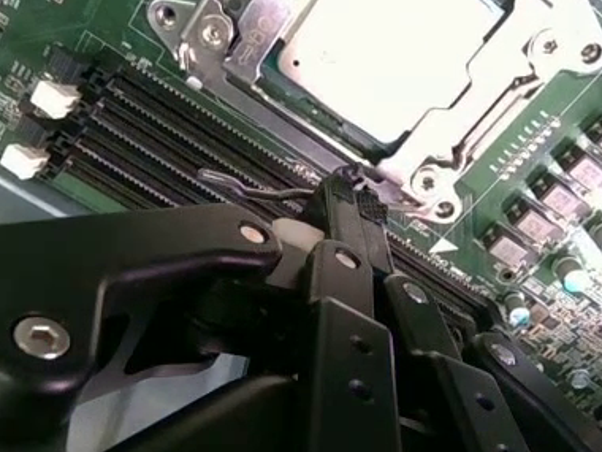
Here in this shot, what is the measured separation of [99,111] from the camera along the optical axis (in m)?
0.17

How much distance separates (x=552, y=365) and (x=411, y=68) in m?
0.12

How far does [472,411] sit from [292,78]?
0.326 feet

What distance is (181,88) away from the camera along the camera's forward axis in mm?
170

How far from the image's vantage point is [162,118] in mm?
172

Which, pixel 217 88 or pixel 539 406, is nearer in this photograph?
pixel 539 406

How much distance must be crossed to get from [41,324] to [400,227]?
13.2 cm

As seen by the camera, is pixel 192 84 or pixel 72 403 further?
pixel 192 84

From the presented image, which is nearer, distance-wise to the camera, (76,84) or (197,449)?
(197,449)

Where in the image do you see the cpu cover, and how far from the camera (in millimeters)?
(227, 16), 155 millimeters

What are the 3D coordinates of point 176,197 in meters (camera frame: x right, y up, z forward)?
(-0.036, 0.008, 0.184)

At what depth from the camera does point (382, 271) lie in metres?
0.13

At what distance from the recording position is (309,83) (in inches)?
6.33

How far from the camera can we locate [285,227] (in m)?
0.13

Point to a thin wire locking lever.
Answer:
(246, 189)

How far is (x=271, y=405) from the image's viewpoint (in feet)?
0.28

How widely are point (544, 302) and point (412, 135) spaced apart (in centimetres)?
7.6

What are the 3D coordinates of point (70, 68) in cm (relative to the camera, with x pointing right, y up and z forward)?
(-5.5, 3.7, 15.0)

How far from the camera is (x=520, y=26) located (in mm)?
154
